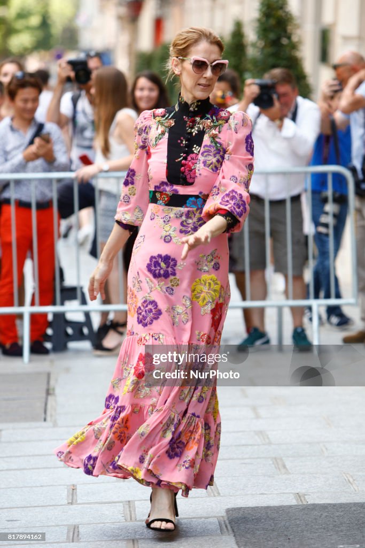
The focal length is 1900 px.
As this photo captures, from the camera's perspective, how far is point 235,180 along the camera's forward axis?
740 centimetres

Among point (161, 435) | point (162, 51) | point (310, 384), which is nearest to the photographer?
point (161, 435)

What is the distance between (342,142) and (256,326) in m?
2.15

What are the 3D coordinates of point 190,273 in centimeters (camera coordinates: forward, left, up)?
(753, -3, 0)

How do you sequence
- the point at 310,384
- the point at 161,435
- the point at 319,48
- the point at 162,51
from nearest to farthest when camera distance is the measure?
the point at 161,435
the point at 310,384
the point at 319,48
the point at 162,51

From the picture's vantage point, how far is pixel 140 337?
7.47m

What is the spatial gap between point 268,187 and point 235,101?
1.61 meters

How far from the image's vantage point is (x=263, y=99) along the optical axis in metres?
14.1

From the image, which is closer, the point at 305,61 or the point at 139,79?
the point at 139,79

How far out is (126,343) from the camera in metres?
7.60

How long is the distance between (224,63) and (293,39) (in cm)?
1590

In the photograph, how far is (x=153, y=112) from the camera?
7.83m

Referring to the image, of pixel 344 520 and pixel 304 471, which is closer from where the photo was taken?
pixel 344 520

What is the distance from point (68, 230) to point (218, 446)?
2036 cm

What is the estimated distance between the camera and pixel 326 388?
495 inches

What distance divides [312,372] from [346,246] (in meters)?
9.58

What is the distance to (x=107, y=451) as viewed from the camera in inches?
287

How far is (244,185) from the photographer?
293 inches

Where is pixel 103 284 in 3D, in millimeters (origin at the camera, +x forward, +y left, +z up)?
(8082, 337, -44)

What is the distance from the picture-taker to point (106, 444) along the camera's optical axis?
287 inches

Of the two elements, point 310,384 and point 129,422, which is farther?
point 310,384

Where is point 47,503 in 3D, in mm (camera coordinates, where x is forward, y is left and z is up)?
(8226, 585, -996)

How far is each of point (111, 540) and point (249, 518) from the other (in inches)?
27.0
